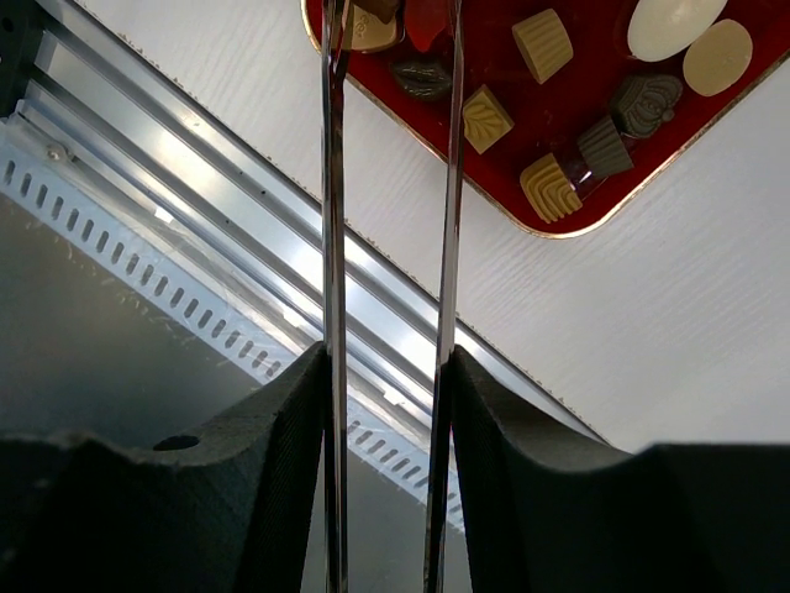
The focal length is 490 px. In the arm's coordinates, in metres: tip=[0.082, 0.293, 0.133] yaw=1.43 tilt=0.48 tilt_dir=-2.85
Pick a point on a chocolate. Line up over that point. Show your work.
Chocolate: pixel (643, 101)
Going straight down, the gripper lands at: (440, 235)
Error right in the picture ≈ 0.082 m
Error up in the picture ≈ 0.068 m
Picture right, in the arm's axes = (cos(yaw), sin(yaw)) = (cos(1.43), sin(1.43)) = (0.140, 0.990)
Picture up, in the arm's axes = (-sin(yaw), cos(yaw)) = (-0.990, 0.140)
Move = error right * picture right + error up * picture up = 0.082 * (0.140, 0.990) + 0.068 * (-0.990, 0.140) = (-0.056, 0.091) m
Goal = tip + move = (0.082, 0.293) + (-0.056, 0.091) = (0.026, 0.384) m
Length of the move = sqrt((-0.056)^2 + 0.091^2) = 0.107 m
Lined up before the move (within 0.02 m)? 0.107 >= 0.02, so no
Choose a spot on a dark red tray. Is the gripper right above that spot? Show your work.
Dark red tray: pixel (552, 111)
Going straight down, the gripper lands at: (440, 235)
Error right in the picture ≈ 0.049 m
Error up in the picture ≈ 0.062 m
Picture right, in the arm's axes = (cos(yaw), sin(yaw)) = (cos(1.43), sin(1.43)) = (0.140, 0.990)
Picture up, in the arm's axes = (-sin(yaw), cos(yaw)) = (-0.990, 0.140)
Move = error right * picture right + error up * picture up = 0.049 * (0.140, 0.990) + 0.062 * (-0.990, 0.140) = (-0.055, 0.057) m
Goal = tip + move = (0.082, 0.293) + (-0.055, 0.057) = (0.027, 0.350) m
Length of the move = sqrt((-0.055)^2 + 0.057^2) = 0.079 m
Lined up (within 0.02 m)? 0.079 >= 0.02, so no
